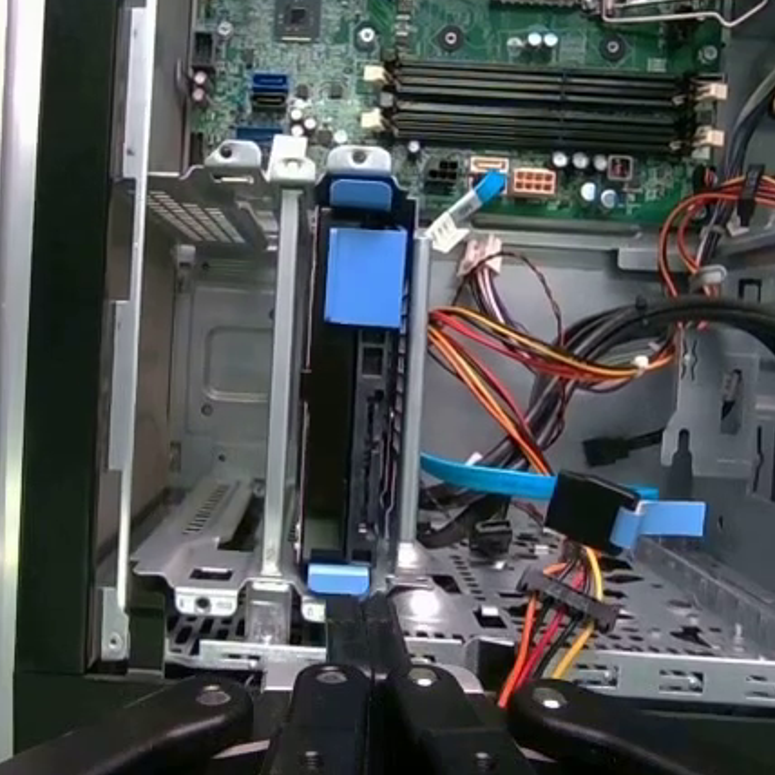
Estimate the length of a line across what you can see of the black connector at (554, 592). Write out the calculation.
True size ≈ 2.4 cm
Endpoints: (522, 577), (615, 621)
Size in pixels = √((615 − 522)² + (621 − 577)²) = 103 px
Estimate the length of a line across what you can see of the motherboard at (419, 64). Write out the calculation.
True size ≈ 24.2 cm
Endpoints: (193, 62), (719, 68)
Size in pixels = √((719 − 193)² + (68 − 62)²) = 526 px
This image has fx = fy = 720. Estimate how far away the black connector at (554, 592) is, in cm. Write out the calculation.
Depth = focal length × true size ÷ size in pixels = 720 × 2.4 ÷ 103 = 16.8 cm
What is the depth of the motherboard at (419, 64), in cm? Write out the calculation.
Depth = focal length × true size ÷ size in pixels = 720 × 24.2 ÷ 526 = 33.1 cm
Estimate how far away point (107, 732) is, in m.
0.10
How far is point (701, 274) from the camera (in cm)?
30.1
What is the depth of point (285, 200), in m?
0.20
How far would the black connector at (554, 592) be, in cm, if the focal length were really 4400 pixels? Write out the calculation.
Depth = focal length × true size ÷ size in pixels = 4400 × 2.4 ÷ 103 = 102.5 cm
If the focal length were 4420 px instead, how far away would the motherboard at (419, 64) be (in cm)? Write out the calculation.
Depth = focal length × true size ÷ size in pixels = 4420 × 24.2 ÷ 526 = 203.4 cm
